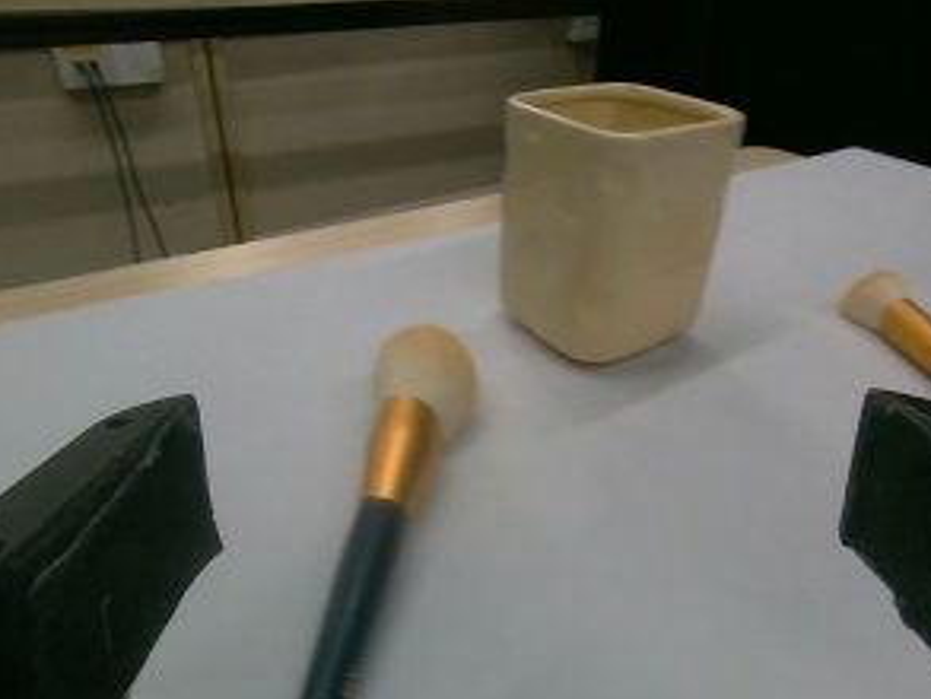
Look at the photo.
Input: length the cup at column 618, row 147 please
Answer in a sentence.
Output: The longest side of the cup at column 618, row 147 is approximately 13.7 centimetres.
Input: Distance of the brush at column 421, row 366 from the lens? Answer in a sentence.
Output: The brush at column 421, row 366 appears at a camera distance of 26.2 centimetres.
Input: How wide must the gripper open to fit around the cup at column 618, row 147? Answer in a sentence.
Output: The breadth of the cup at column 618, row 147 is about 9.5 centimetres.
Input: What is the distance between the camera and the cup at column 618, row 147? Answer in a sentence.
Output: Along the camera's viewing axis, the cup at column 618, row 147 is 26.1 centimetres out.
